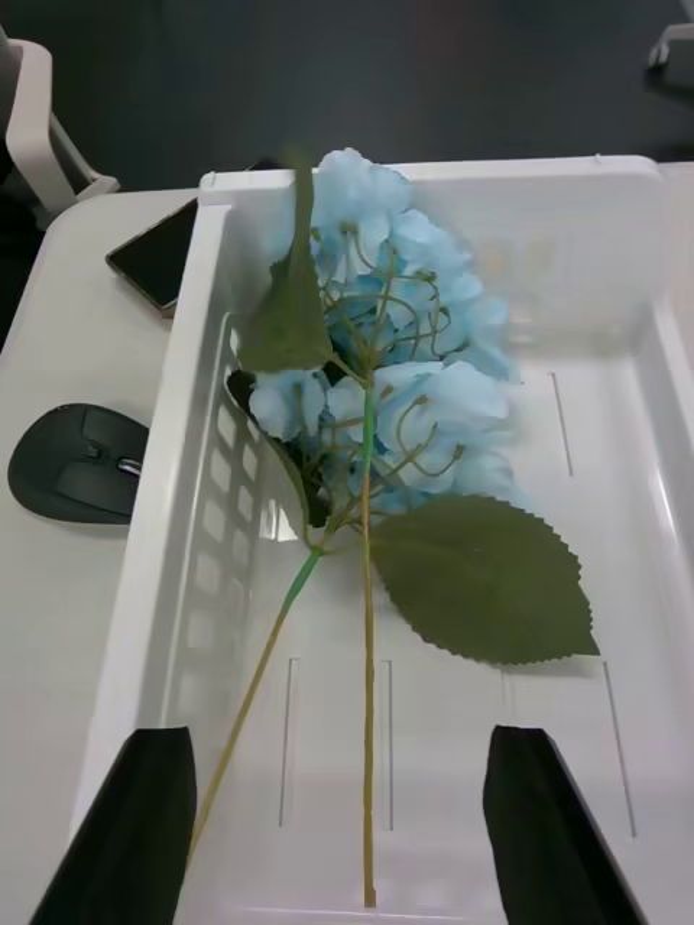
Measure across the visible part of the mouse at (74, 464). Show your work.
True size: about 7.1 cm
Endpoints: (63, 520), (87, 406)
Apparent size = sqrt((87 - 63)^2 + (520 - 406)^2) = 116 px
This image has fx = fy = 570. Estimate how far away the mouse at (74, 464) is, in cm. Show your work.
Depth = focal length * true size / apparent size = 570 * 7.1 / 116 = 34.9 cm
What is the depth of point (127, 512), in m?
0.325
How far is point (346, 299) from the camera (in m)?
0.281
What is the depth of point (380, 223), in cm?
27.0
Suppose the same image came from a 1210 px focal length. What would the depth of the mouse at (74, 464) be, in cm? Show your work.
Depth = focal length * true size / apparent size = 1210 * 7.1 / 116 = 74.1 cm
